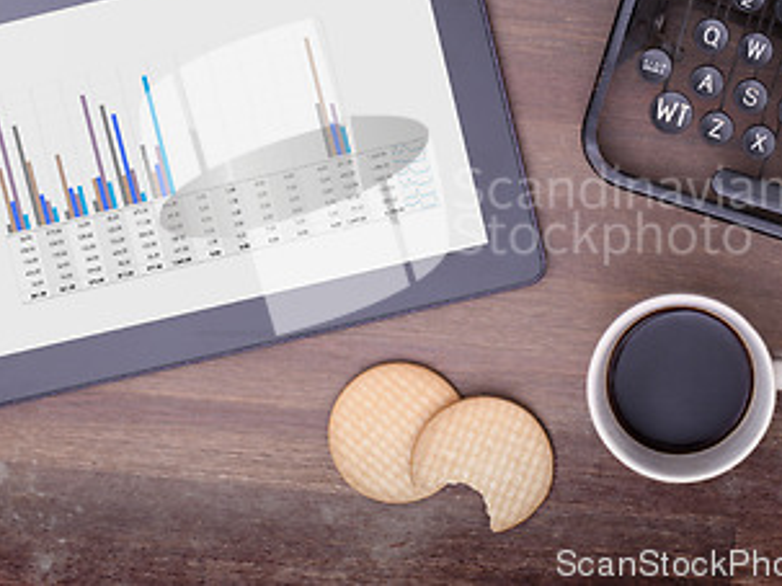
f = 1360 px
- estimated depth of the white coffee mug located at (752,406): 21.9 inches
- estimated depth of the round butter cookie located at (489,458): 22.9 inches
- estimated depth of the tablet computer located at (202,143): 23.2 inches
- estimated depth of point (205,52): 23.0 inches
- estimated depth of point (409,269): 23.3 inches
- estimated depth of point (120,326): 23.4 inches
